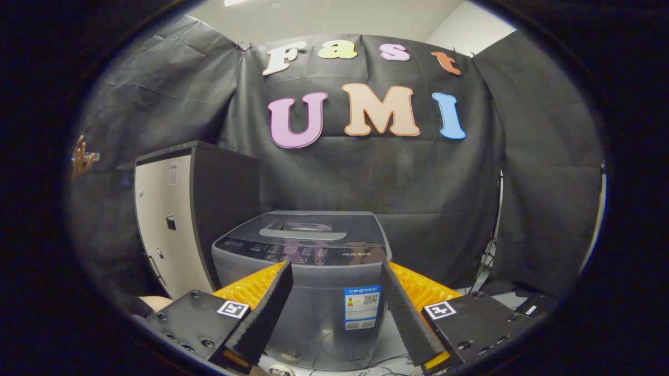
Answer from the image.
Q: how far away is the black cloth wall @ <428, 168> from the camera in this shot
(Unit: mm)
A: 725 mm.
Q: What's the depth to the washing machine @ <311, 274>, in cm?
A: 26.1 cm.
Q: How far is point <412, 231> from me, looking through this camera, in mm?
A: 727 mm.
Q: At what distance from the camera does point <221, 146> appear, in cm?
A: 81.7 cm.
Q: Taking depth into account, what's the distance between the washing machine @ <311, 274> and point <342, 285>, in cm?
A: 5.7 cm.
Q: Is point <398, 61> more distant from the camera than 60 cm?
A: Yes.
